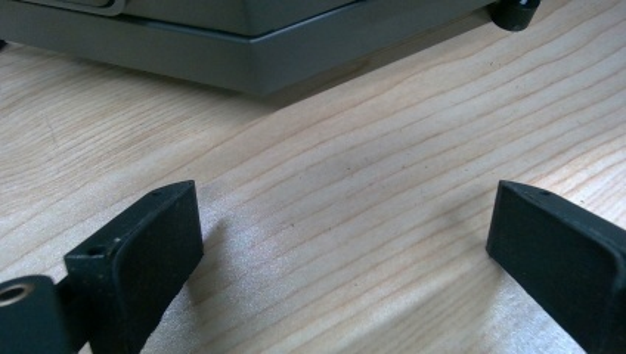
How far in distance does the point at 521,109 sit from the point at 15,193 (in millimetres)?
251

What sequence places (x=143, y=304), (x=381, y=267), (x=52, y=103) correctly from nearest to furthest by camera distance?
(x=143, y=304)
(x=381, y=267)
(x=52, y=103)

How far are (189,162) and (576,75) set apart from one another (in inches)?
8.65

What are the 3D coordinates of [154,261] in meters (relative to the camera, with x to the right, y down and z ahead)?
(-0.035, 0.018, 0.069)

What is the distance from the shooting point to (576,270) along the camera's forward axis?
0.239 feet

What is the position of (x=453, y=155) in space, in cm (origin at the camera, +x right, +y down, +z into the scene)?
(7.0, -1.1, 16.0)

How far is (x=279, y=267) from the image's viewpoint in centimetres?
11.9

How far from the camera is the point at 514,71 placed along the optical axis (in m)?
0.186

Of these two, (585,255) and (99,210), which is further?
(99,210)

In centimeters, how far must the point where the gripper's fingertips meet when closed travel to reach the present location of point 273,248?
3.2

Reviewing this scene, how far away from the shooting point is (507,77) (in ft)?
0.602

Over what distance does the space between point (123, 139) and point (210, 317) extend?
0.097 metres

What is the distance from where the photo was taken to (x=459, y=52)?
0.625 ft

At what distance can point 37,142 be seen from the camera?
0.152 m

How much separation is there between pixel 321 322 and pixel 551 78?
0.615 feet

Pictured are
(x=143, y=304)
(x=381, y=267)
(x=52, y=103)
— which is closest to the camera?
(x=143, y=304)

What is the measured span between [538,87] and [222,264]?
0.193 m

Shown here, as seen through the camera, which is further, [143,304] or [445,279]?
[445,279]

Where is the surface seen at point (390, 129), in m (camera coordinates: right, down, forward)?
(0.040, -0.025, 0.166)

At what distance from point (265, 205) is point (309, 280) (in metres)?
0.034

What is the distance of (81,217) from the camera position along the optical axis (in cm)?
13.5

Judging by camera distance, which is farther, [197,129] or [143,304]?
[197,129]

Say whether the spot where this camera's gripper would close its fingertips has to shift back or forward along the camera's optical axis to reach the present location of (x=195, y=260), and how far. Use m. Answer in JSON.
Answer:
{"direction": "back", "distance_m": 0.023}

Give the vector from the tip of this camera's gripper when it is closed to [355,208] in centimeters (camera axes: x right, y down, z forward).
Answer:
(0.8, 0.6, 2.0)

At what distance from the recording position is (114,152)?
5.88 inches

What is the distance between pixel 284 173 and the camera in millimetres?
144

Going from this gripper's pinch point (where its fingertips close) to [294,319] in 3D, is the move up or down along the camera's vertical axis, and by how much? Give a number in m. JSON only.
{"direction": "down", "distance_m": 0.042}
